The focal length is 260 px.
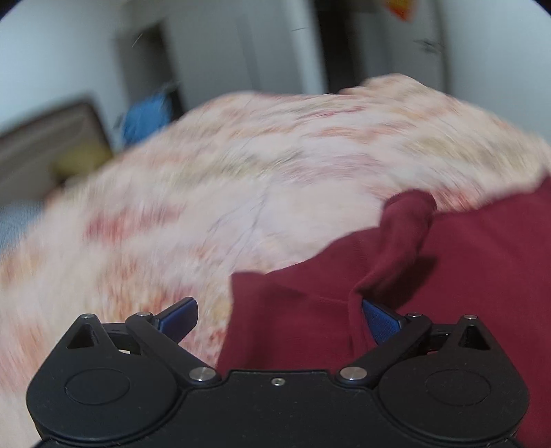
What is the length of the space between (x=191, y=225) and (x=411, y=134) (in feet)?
1.60

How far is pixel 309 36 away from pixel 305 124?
213.6cm

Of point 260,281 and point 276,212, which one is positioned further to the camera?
point 276,212

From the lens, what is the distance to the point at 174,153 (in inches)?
28.63

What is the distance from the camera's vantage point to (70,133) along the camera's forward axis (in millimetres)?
1208

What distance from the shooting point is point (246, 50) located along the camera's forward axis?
2.09 metres

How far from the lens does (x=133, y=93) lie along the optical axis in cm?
212.6

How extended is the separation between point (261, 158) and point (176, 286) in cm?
34.5

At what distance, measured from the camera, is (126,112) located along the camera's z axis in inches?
79.65

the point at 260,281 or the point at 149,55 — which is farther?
the point at 149,55

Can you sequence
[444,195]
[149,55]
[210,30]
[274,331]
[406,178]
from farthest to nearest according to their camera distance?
1. [149,55]
2. [210,30]
3. [406,178]
4. [444,195]
5. [274,331]

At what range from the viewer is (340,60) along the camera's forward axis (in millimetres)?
3301

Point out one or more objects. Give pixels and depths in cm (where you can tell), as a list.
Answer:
- peach floral quilted bedspread (241,193): 38.9 cm
- brown padded headboard (45,145)
- dark red knit garment (464,262)

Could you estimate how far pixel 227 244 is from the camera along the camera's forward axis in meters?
0.29

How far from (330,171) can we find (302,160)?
85 millimetres

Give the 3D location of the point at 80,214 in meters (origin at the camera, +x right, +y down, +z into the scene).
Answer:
(-0.472, -0.055, 0.478)

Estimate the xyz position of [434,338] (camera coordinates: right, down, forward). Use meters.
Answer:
(0.061, 0.040, 0.082)

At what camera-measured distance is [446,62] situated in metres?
1.62
